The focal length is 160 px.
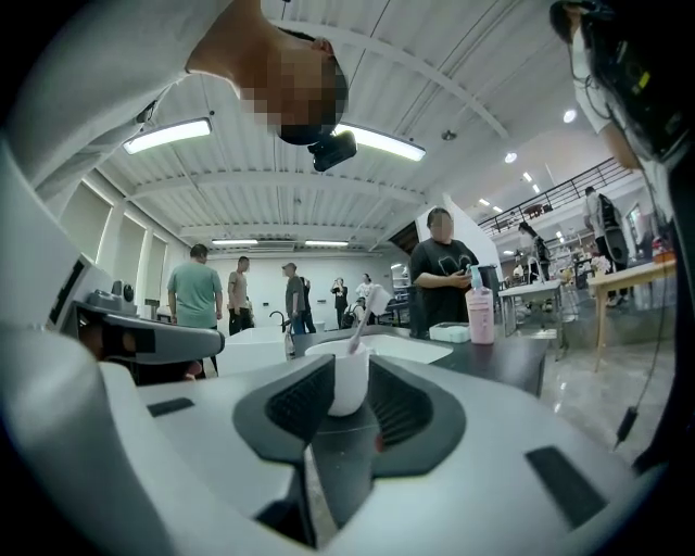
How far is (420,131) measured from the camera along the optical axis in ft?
5.023

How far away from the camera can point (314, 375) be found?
8.0 cm

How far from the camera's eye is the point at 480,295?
29.1 centimetres

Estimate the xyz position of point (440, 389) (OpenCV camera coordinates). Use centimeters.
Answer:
(4.1, 5.1, 5.9)

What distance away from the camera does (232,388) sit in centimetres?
5.5

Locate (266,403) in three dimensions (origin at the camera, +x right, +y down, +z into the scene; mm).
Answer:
(-32, 50, 51)

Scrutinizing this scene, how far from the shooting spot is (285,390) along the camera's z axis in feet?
0.198

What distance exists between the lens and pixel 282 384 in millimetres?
64

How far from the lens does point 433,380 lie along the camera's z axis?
67mm

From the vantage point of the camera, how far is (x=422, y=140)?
1.659 meters

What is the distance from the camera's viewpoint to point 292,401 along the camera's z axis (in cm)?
6.2
